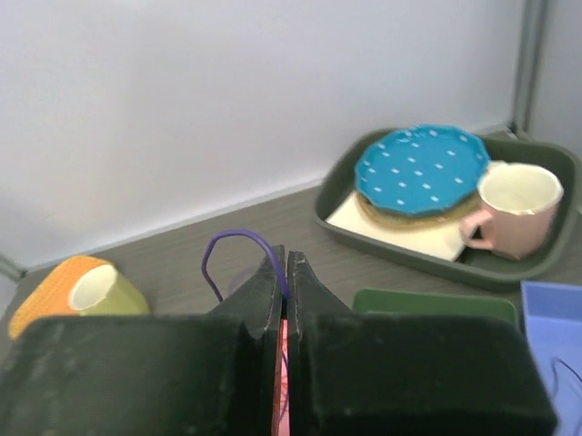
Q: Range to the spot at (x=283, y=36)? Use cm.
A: 55.3cm
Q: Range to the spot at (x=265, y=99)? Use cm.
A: 62.2cm
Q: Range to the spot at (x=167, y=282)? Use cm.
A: 66.2cm
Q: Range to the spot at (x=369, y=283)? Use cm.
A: 52.6cm
